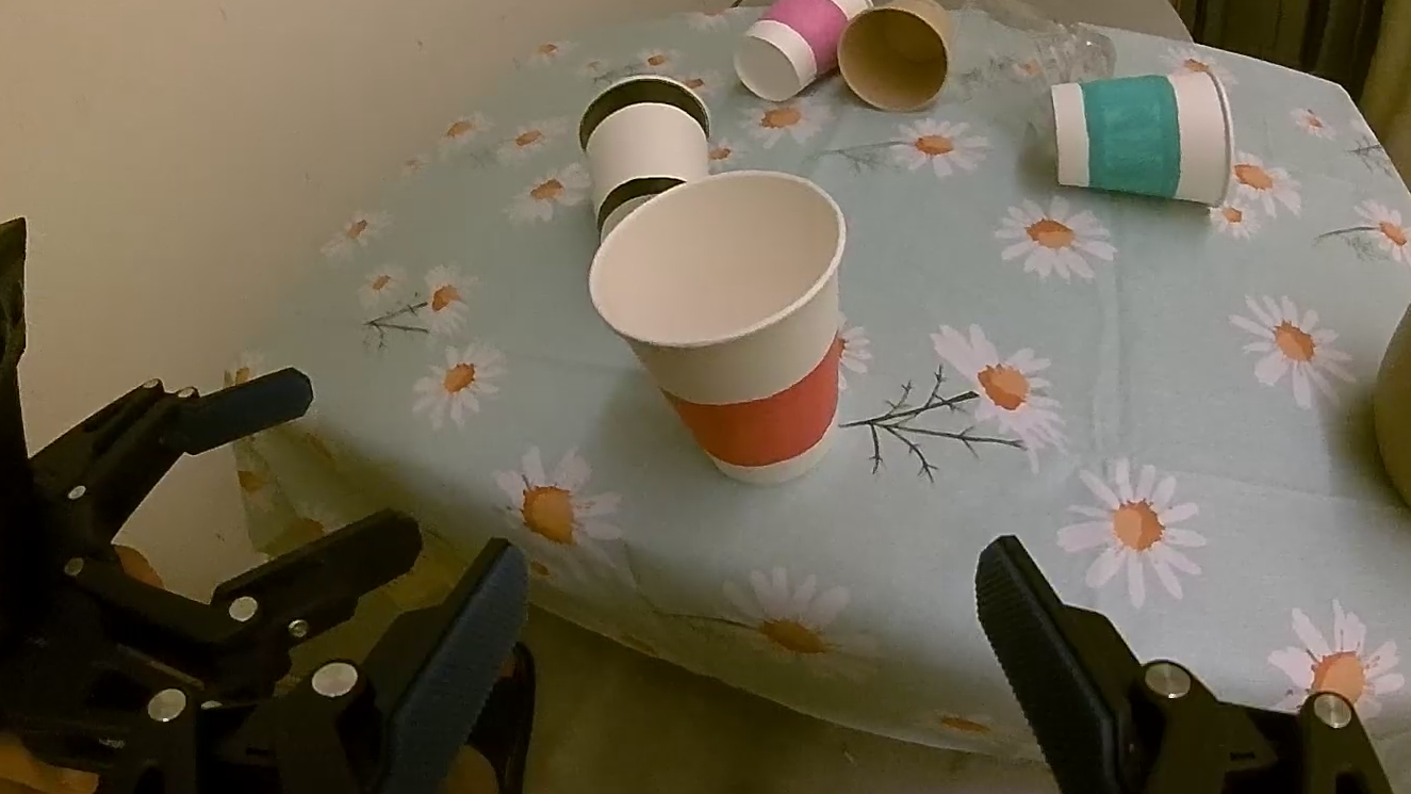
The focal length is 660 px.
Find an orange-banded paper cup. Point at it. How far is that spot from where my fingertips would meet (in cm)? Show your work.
Where the fingertips would meet: pixel (752, 558), depth ≈ 12.9 cm
Orange-banded paper cup: pixel (716, 282), depth ≈ 18.3 cm
Ahead = object depth - fingertip depth = 18.3 - 12.9 = 5.4 cm
Right of the fingertips ≈ -1.0 cm
Down from the fingertips ≈ -6.3 cm
Straight-line distance = √(ahead² + right² + down²) = √(5.4² + (-1.0)² + (-6.3)²) = 8.4 cm
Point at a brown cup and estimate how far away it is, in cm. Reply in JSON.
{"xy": [893, 51], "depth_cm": 37.4}
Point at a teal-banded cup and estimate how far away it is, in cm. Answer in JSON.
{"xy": [1160, 133], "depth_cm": 24.9}
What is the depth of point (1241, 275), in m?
0.25
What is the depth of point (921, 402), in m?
0.24
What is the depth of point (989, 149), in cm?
34.1
